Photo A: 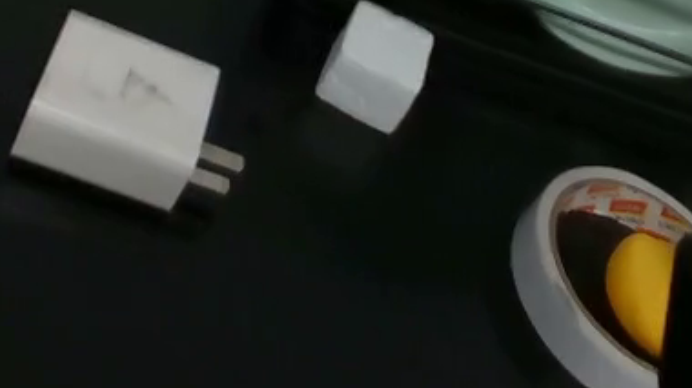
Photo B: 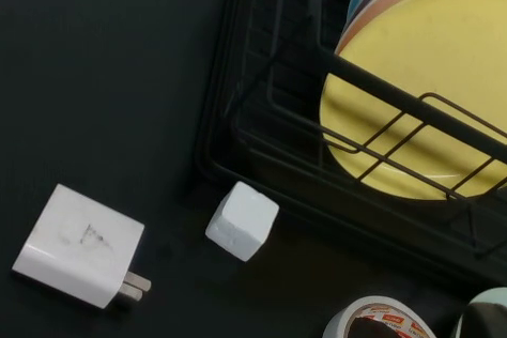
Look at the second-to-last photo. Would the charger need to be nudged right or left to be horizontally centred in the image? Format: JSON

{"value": "right"}

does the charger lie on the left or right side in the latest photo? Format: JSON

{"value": "left"}

